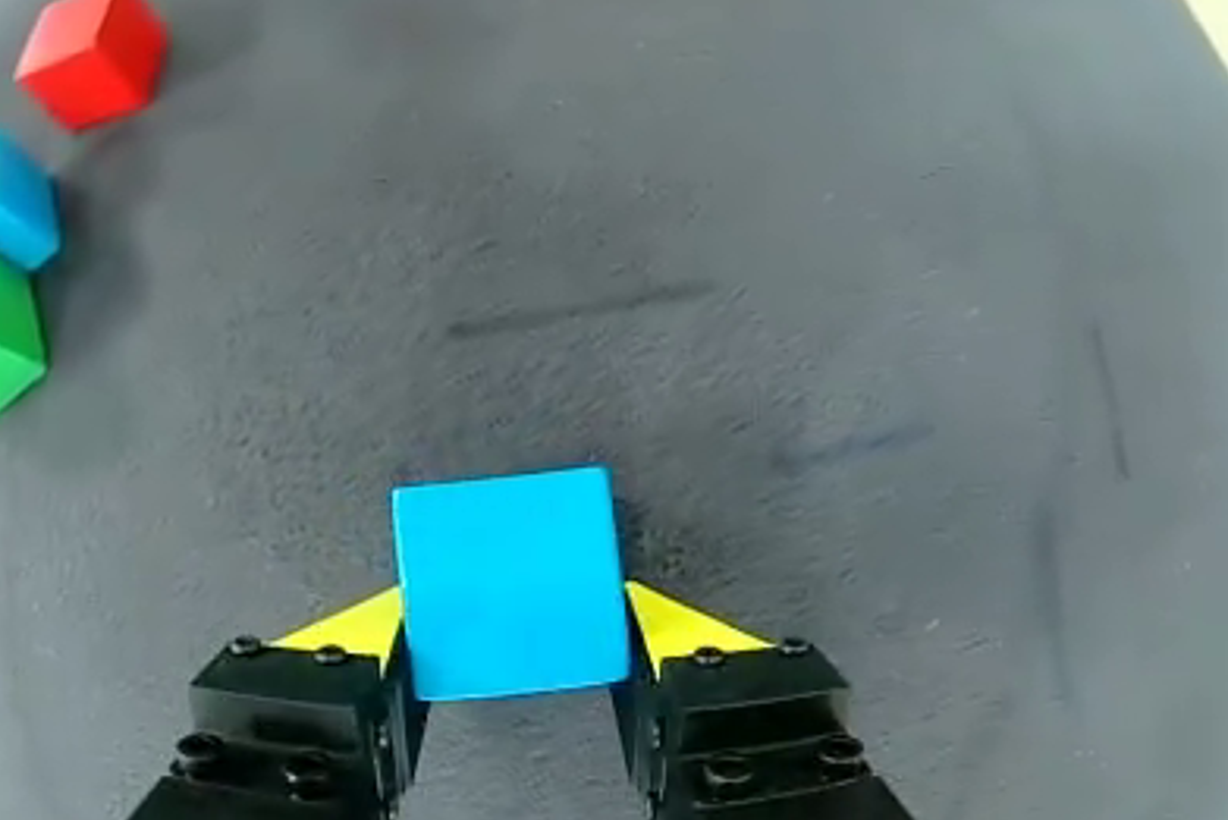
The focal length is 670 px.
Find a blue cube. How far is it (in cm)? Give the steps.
Position in the image: (507, 560)
Endpoints: (404, 598), (620, 574)
Span in the image = √((620 − 404)² + (598 − 574)²) = 217 px
True span ≈ 3.0 cm
Depth = focal length × true span ÷ span in the image = 670 × 3.0 ÷ 217 = 9.3 cm
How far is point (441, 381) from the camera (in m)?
0.126
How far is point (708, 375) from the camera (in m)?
0.123
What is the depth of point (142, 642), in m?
0.112
